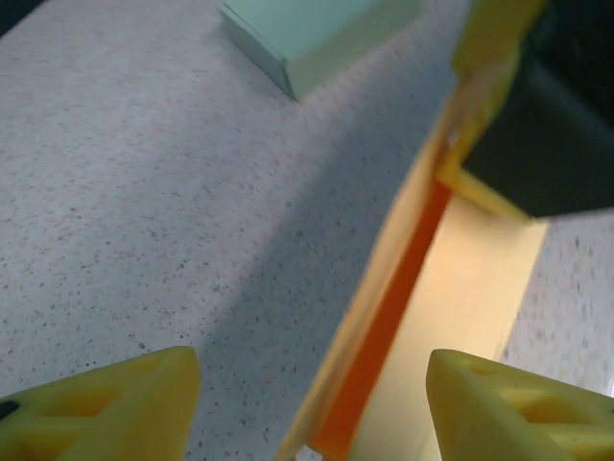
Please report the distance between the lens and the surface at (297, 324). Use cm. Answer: 25.0 centimeters.
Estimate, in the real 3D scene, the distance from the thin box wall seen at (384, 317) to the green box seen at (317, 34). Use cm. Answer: 24.4 centimeters.
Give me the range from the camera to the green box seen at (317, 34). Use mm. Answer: 297 millimeters.
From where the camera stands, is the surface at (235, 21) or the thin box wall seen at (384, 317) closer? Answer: The thin box wall seen at (384, 317).
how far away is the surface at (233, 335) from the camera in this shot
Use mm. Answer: 254 millimeters.
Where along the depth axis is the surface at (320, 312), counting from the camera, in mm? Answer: 251 millimeters.
